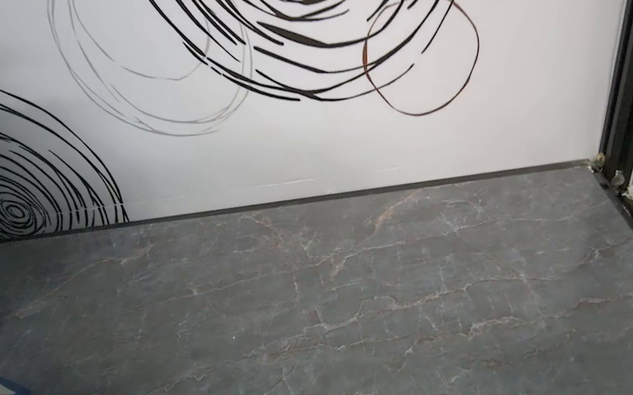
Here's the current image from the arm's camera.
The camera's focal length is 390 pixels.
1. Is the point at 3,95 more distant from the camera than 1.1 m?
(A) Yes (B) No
(B)
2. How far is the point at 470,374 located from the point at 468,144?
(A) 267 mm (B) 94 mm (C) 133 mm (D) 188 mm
(A)
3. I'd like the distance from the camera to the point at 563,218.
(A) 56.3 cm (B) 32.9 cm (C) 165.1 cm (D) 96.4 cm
(B)
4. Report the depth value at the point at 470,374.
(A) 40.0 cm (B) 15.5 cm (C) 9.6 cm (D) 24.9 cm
(D)
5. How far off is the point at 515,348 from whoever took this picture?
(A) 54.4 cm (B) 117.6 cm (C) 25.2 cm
(C)
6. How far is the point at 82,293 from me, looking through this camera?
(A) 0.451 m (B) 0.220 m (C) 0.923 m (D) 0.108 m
(A)
